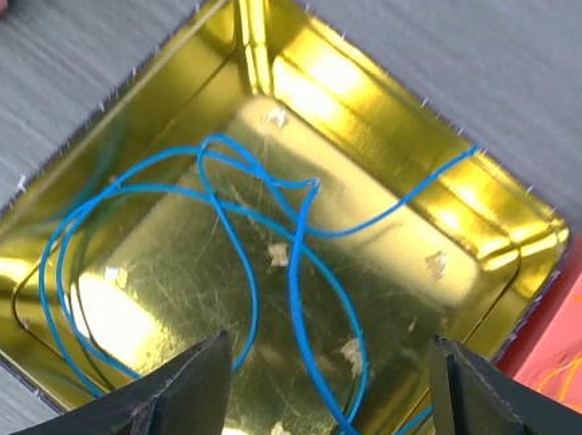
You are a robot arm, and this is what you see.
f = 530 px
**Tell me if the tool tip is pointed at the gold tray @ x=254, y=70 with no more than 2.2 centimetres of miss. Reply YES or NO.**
NO

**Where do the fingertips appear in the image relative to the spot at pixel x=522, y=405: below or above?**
above

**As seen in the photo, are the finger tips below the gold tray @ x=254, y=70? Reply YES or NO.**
YES

